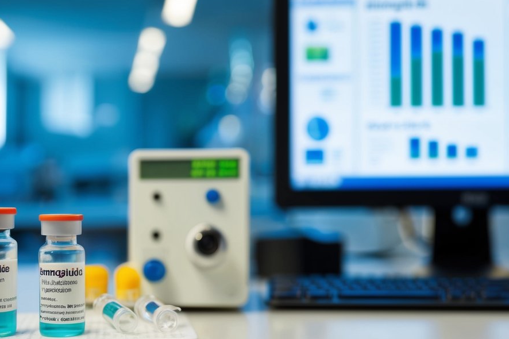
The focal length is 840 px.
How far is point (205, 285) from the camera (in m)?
0.496
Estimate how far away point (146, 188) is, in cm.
50.5
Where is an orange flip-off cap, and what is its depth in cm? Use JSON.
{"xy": [61, 217], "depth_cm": 39.2}
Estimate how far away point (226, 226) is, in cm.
49.8
